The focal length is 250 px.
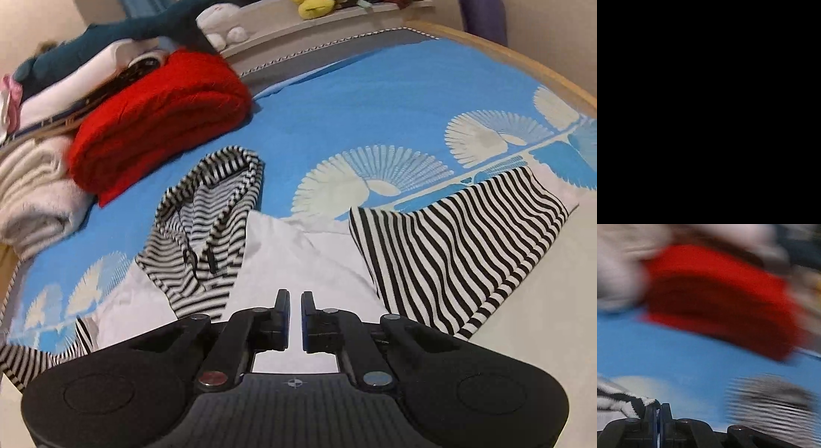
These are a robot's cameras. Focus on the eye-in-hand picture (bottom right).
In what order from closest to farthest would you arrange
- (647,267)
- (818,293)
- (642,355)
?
(642,355) → (647,267) → (818,293)

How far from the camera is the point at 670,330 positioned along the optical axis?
768mm

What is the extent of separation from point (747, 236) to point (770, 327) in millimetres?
296

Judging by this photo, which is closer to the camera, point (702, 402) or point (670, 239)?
point (702, 402)

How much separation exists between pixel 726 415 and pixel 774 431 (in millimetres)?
124

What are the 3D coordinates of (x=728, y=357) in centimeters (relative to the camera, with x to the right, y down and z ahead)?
(6.3, 6.6, 76.7)

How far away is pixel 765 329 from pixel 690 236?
0.382 m

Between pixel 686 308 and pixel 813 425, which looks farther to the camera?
pixel 686 308

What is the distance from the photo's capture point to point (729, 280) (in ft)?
2.227

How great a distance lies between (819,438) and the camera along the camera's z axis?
585mm

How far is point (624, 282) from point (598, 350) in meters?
0.225

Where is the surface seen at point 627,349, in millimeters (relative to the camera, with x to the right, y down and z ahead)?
(-207, 33, 598)

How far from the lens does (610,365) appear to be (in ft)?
1.719

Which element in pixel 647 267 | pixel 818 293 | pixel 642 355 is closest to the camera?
pixel 642 355

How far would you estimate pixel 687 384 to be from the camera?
576 millimetres

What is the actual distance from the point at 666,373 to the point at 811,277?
5.286 ft

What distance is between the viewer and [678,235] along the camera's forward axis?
0.736m

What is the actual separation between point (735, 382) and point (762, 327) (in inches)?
8.32

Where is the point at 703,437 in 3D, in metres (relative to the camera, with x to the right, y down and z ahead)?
(-0.001, 0.039, 0.089)

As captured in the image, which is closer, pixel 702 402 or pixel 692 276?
pixel 702 402

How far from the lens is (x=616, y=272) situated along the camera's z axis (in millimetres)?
648

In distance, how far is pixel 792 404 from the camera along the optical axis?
63.6 cm

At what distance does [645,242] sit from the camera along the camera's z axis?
687mm
